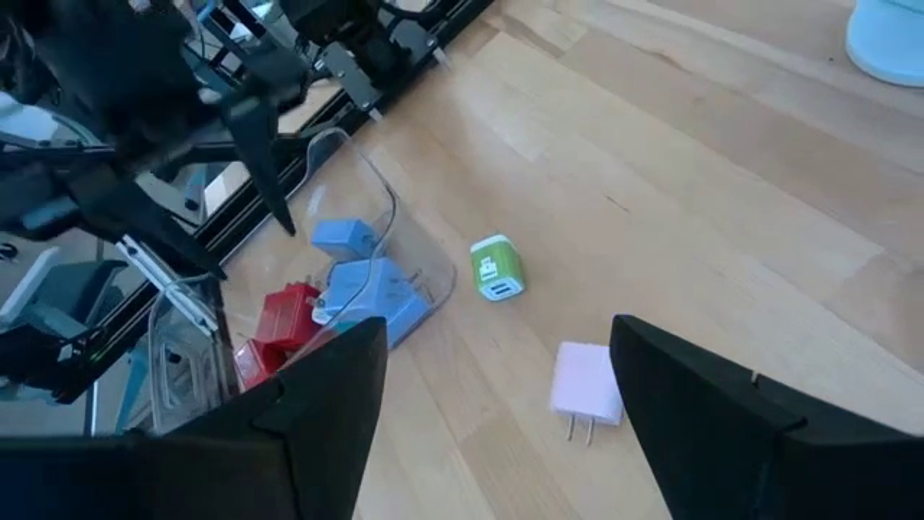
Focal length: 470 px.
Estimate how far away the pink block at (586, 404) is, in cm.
30.2
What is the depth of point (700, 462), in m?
0.074
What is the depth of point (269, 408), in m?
0.064
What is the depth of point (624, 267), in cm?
33.7
